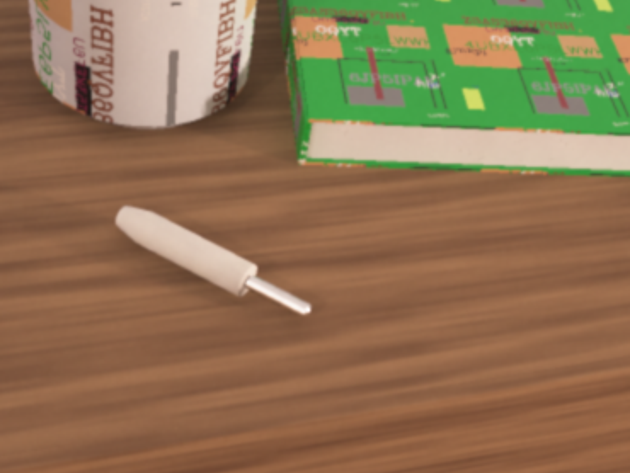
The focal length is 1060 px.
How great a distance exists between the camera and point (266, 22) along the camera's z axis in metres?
0.354

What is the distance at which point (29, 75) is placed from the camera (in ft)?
1.045

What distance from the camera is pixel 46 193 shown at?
11.19 inches

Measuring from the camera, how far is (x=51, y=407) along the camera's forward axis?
0.236 meters

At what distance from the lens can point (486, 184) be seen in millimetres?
312
